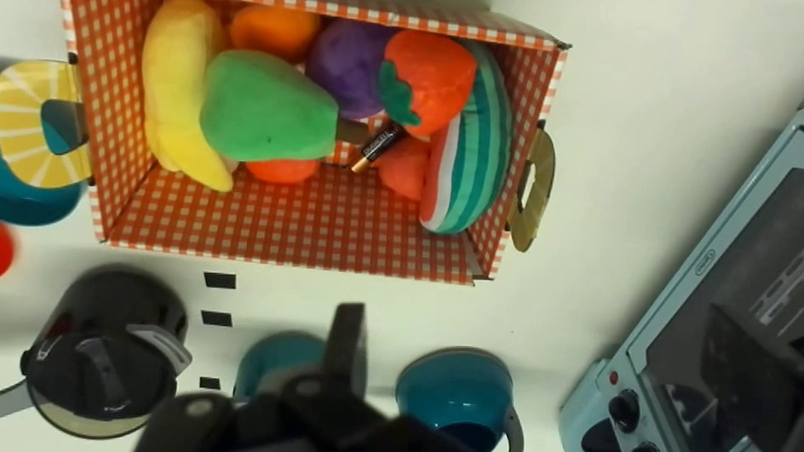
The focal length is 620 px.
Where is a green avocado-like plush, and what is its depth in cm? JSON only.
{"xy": [270, 111], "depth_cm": 34.6}
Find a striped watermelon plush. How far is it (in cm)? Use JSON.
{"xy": [471, 145], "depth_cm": 37.0}
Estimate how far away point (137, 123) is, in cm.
40.7
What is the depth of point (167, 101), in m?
0.385
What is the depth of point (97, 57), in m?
0.343
